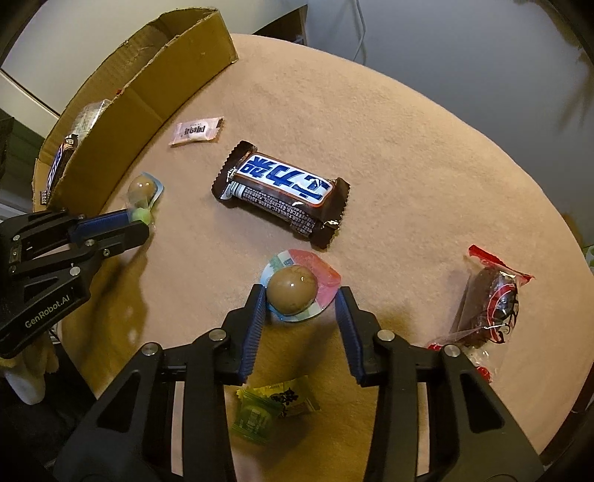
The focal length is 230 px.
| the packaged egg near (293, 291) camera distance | 0.11 meters |
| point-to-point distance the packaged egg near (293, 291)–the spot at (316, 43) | 0.75 meters |
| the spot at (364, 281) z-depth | 0.12 meters |
